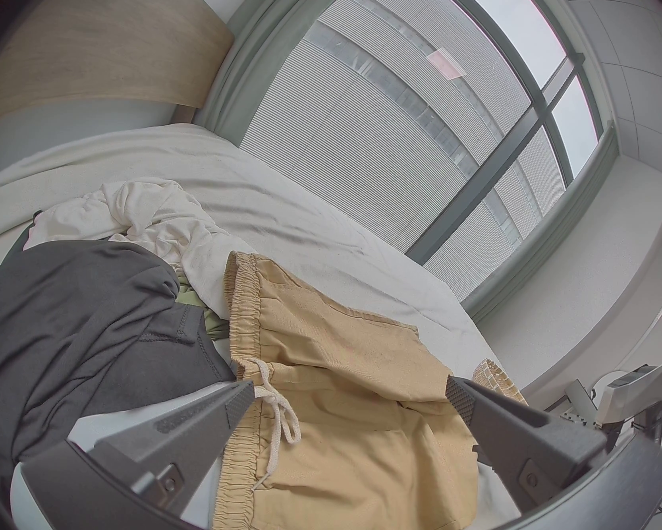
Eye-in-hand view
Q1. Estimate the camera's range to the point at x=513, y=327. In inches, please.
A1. 55.1 inches

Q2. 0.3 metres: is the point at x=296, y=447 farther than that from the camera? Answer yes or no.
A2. no

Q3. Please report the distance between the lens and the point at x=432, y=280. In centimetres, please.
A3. 123.5 centimetres

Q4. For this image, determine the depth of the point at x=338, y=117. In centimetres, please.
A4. 98.2 centimetres

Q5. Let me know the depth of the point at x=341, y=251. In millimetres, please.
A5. 630 millimetres

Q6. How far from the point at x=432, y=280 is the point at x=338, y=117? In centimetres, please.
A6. 111.8 centimetres

